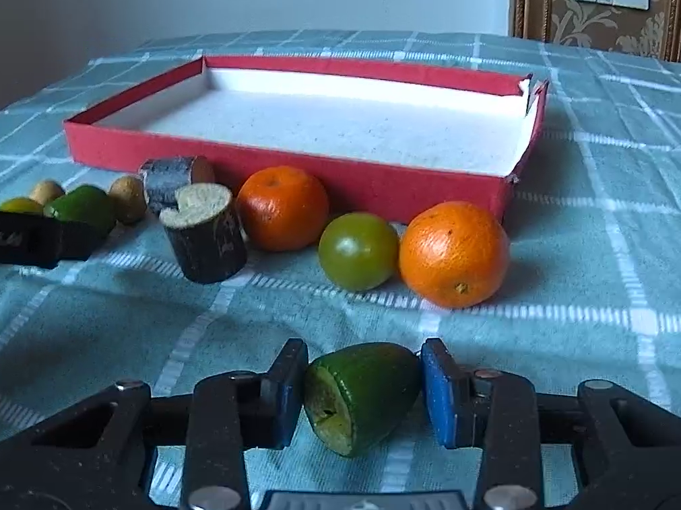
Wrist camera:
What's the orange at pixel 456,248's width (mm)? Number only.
42
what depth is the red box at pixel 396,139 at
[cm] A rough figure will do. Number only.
35
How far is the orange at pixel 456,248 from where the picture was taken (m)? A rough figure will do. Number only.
0.19
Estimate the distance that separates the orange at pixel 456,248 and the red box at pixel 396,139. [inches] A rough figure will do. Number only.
7
